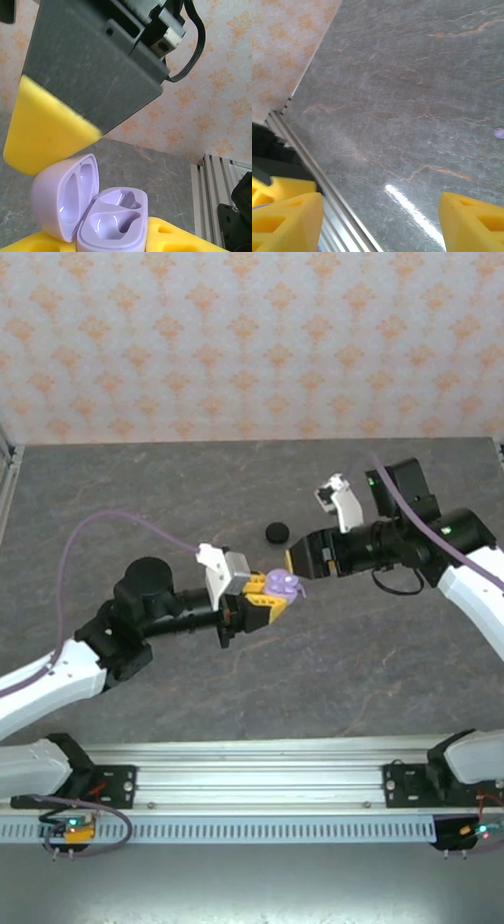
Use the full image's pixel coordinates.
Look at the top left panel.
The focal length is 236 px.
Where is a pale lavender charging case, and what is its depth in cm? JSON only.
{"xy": [112, 242], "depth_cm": 6.2}
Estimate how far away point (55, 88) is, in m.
0.082
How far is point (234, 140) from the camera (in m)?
0.658
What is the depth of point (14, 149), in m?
0.092
